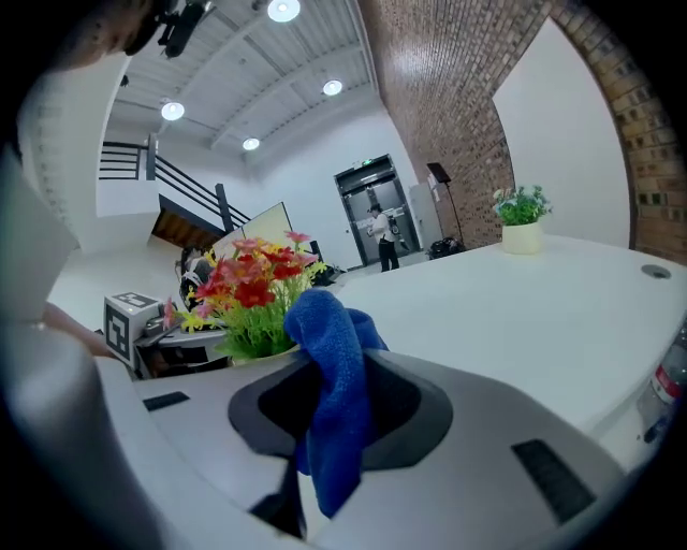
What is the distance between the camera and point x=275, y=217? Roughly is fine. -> 2.2 m.
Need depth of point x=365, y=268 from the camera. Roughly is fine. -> 5.2 m.
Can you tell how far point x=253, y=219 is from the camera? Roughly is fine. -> 2.3 m.
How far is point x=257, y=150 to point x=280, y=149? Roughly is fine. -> 1.1 m.
